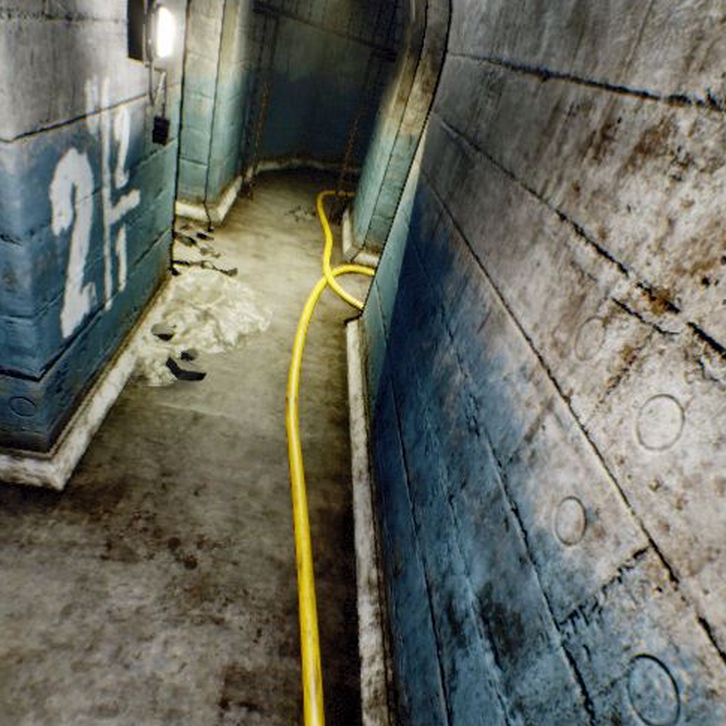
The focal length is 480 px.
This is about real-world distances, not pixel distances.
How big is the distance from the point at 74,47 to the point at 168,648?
2.39 m

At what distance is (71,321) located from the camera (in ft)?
7.54

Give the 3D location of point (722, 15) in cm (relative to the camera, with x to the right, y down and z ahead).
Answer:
(71, -68, 100)

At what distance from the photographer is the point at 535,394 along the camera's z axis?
4.58 feet

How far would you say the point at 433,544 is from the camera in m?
1.83

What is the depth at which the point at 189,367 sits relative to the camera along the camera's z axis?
10.8ft

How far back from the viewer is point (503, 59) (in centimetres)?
225

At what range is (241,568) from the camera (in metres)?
2.30

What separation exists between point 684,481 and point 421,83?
17.2 feet

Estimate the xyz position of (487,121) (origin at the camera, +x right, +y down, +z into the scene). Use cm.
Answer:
(58, -112, 233)

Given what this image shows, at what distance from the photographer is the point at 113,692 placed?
5.67ft

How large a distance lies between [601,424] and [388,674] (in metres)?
1.48

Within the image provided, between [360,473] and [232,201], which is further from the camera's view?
[232,201]

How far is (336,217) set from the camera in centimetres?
739

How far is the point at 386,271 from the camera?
3.81 m

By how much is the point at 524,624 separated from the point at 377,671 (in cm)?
108

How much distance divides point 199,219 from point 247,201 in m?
1.32

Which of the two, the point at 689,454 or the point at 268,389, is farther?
the point at 268,389

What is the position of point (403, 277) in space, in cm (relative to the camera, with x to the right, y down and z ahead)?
(27, -56, 325)

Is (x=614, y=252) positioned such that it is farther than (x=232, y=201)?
No

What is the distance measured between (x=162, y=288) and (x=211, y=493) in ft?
6.62

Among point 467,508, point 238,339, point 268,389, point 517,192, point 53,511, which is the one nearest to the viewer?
point 467,508

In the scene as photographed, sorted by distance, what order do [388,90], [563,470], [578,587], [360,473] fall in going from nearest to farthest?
[578,587] < [563,470] < [360,473] < [388,90]
